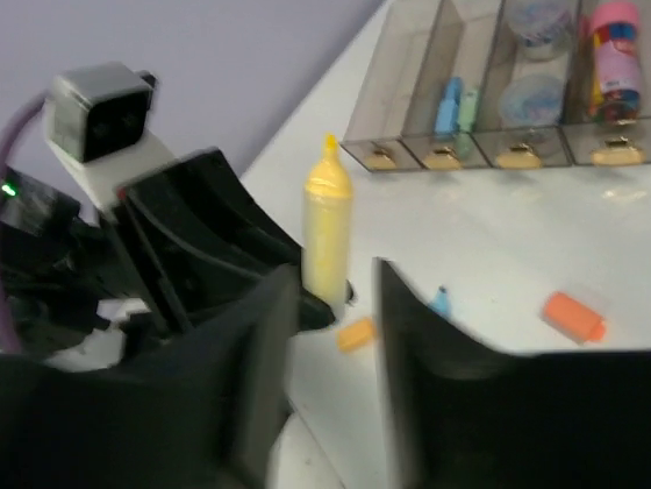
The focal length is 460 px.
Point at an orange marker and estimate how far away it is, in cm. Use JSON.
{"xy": [572, 317], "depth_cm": 35.2}
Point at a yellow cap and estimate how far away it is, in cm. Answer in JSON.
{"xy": [329, 179], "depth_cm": 20.4}
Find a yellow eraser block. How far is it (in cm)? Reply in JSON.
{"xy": [357, 334], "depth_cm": 46.0}
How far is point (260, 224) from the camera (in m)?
0.260
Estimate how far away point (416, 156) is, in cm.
49.8
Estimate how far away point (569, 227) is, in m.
0.402
